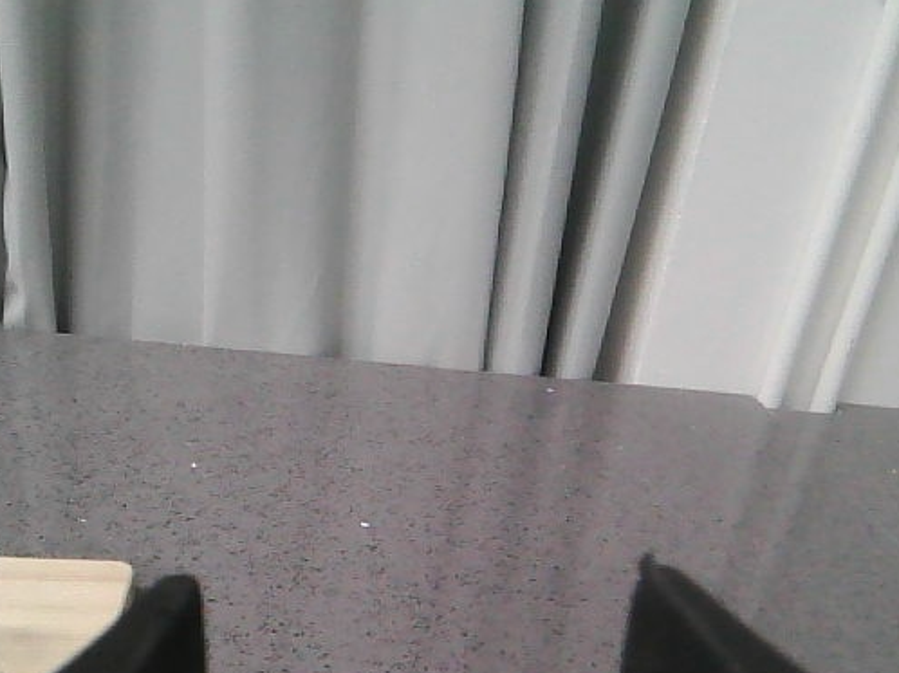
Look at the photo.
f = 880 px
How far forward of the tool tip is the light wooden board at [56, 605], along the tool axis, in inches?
9.4 inches

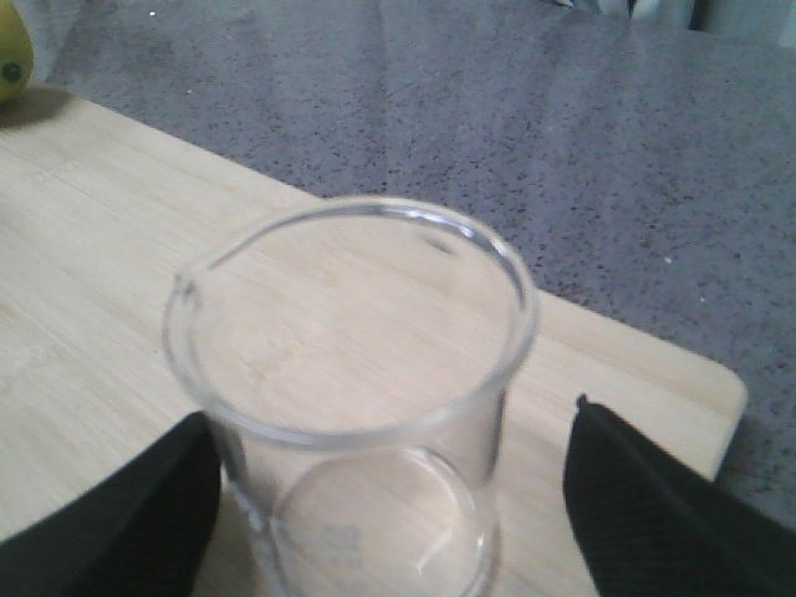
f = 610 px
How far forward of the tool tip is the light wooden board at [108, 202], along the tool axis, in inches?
4.7 inches

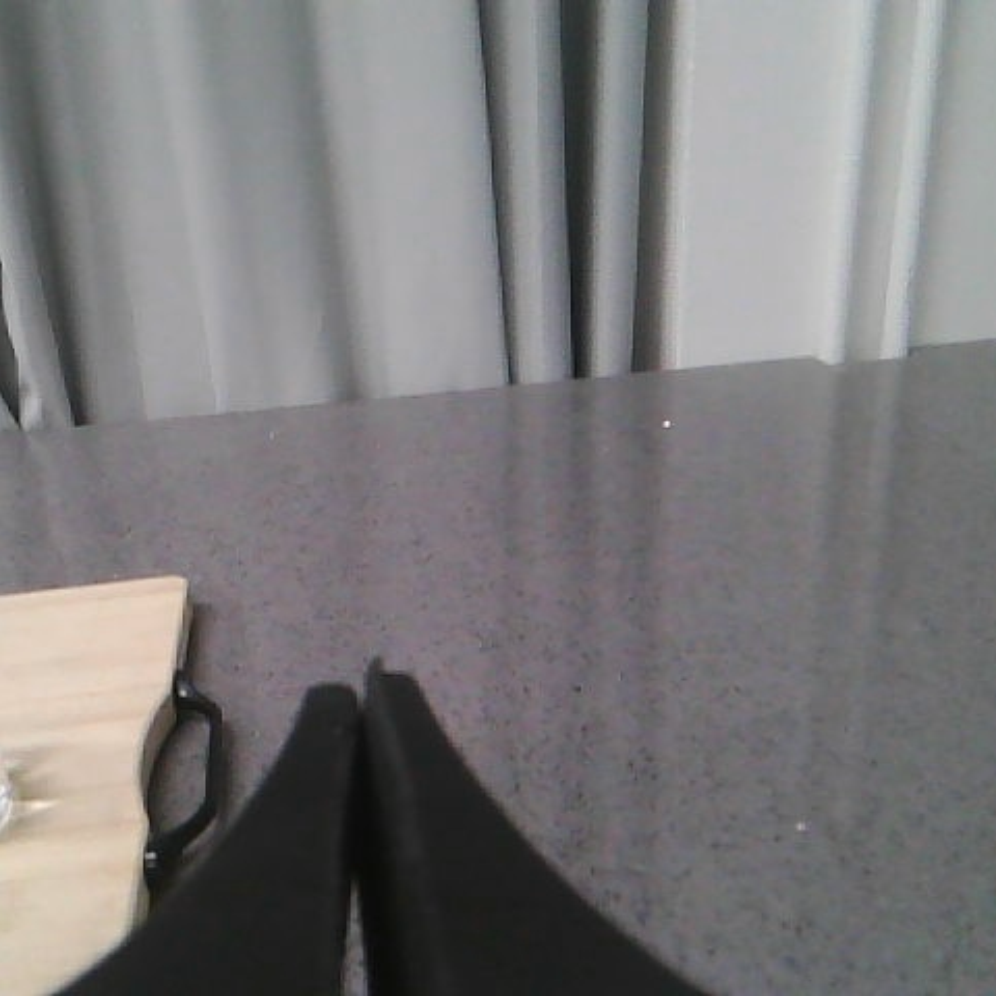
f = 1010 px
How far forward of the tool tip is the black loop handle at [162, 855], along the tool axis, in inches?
6.5 inches

